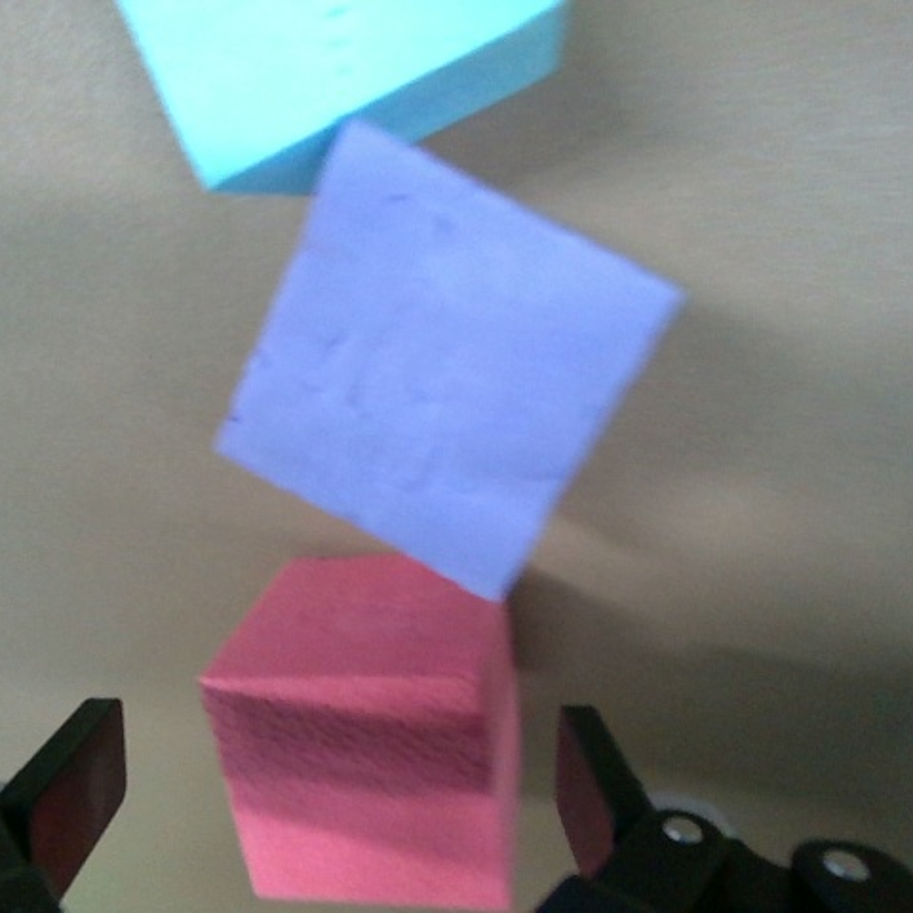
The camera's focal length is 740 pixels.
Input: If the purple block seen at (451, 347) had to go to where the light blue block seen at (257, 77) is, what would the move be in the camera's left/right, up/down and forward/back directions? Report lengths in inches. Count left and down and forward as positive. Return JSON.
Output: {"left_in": 1.2, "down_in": -1.6, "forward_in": -0.2}
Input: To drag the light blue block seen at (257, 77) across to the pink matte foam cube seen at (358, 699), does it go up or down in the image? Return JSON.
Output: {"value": "down"}
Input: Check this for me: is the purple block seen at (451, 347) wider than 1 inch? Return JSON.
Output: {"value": true}
